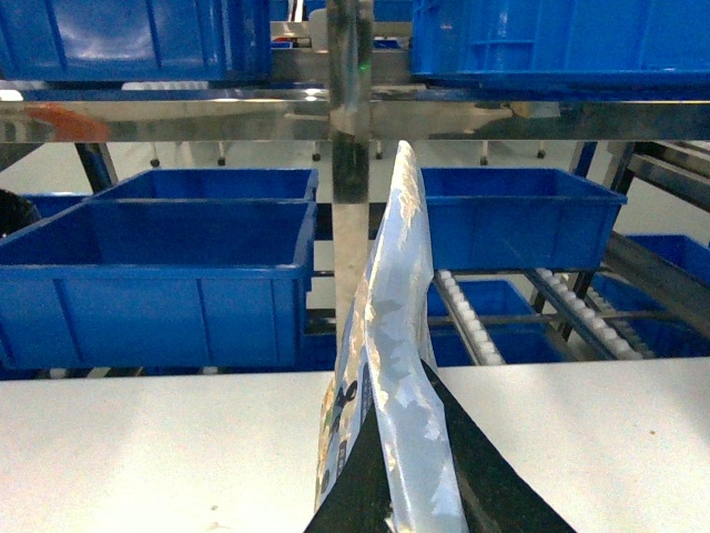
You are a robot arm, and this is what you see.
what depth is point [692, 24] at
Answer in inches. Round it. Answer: Approx. 15 in.
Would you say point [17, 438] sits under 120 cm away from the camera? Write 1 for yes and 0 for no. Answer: 1
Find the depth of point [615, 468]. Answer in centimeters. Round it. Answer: Approx. 49 cm.
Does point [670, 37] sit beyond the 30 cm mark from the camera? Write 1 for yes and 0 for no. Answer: 1
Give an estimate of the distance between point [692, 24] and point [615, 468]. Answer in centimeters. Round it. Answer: Approx. 44 cm.
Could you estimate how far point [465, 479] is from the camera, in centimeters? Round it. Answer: Approx. 6 cm.
